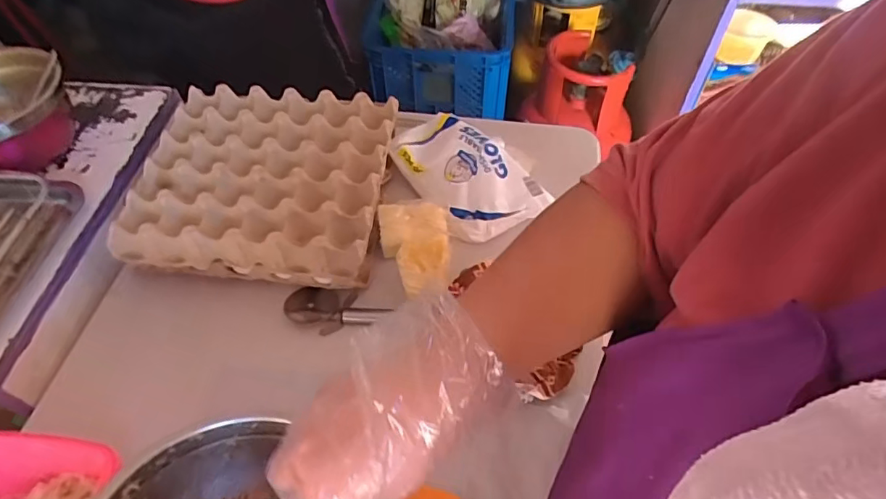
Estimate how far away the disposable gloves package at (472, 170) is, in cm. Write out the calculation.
Endpoints: (425, 123), (512, 228)
Physical size: about 18.5 cm
Size in pixels = sqrt((512 - 425)^2 + (228 - 123)^2) = 136 px
Focal length: about 530 px
Depth = focal length * physical size / size in pixels = 530 * 18.5 / 136 = 72.1 cm
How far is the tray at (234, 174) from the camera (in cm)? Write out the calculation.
Endpoints: (125, 198), (380, 196)
Physical size: about 32.4 cm
Size in pixels = sqrt((380 - 125)^2 + (198 - 196)^2) = 255 px
Depth = focal length * physical size / size in pixels = 530 * 32.4 / 255 = 67.3 cm
